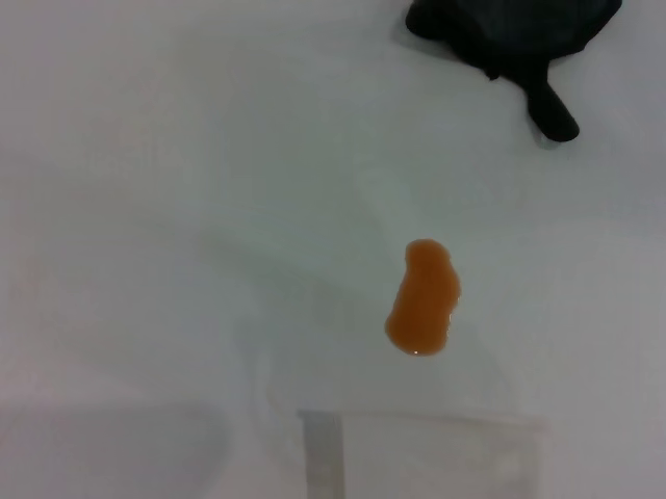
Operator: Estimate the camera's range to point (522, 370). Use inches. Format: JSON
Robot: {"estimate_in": 11.0}
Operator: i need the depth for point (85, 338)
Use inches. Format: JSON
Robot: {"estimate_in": 10.1}
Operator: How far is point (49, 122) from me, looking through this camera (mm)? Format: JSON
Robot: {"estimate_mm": 292}
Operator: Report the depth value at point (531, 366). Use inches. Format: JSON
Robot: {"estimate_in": 11.1}
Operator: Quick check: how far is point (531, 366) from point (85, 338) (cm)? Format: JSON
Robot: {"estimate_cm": 19.0}
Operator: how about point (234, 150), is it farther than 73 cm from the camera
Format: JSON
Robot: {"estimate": false}
